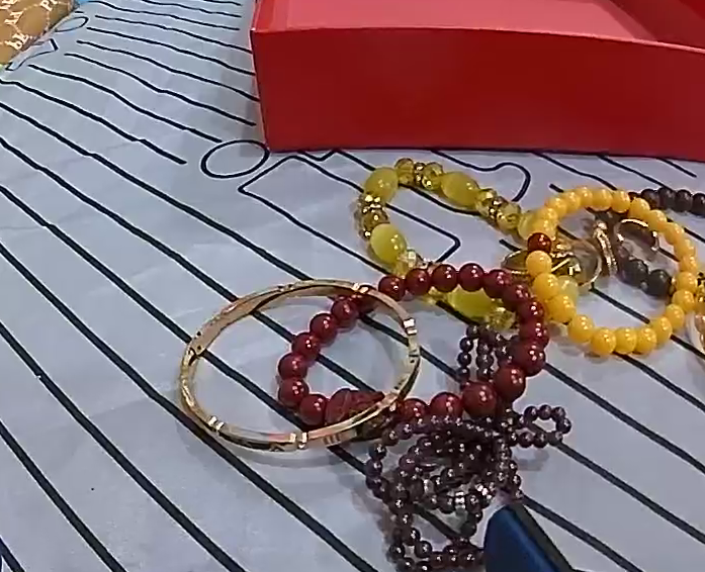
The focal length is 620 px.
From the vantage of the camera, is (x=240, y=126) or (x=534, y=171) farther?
(x=240, y=126)

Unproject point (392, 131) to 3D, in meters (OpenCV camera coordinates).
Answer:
(0.016, -0.057, 0.226)

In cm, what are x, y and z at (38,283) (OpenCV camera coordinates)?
(-10.0, -0.2, 18.2)

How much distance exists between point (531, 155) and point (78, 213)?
6.77 inches

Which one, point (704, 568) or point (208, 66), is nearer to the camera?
point (704, 568)

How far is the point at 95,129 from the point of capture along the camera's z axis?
0.826 ft

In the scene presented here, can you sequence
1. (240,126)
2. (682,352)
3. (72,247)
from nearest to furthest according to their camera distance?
(682,352) → (72,247) → (240,126)

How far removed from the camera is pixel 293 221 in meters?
0.204

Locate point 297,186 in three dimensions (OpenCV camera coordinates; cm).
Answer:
(-1.9, -3.5, 21.8)

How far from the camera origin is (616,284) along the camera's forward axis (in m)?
0.186

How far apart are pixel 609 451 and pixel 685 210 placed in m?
0.117

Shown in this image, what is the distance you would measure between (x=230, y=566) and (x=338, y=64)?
162 millimetres

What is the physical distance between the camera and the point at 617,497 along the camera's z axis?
0.133 m

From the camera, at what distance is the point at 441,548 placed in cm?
12.5

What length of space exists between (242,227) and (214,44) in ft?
0.553

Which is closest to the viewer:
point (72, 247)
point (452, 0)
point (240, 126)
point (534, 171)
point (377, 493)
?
point (377, 493)

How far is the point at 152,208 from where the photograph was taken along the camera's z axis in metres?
0.210

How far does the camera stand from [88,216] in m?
0.206

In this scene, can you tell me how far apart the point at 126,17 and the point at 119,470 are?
333 mm

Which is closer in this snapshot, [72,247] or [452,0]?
[72,247]

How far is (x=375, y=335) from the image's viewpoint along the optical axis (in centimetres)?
17.0

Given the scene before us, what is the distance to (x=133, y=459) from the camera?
13.9cm

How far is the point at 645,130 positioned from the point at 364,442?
0.566 feet
